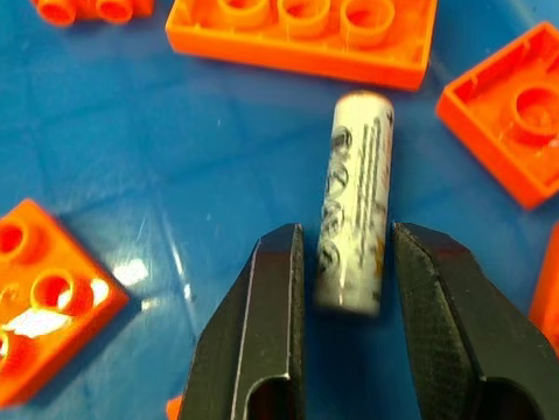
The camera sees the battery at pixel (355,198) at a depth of 0.100 m.
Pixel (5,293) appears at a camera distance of 0.098 m.
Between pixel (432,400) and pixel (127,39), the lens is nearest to pixel (432,400).
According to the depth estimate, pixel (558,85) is 0.109 m from the camera.
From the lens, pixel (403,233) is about 0.093 m away.
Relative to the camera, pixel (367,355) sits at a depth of 0.098 m.
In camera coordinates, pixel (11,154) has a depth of 0.118 m.
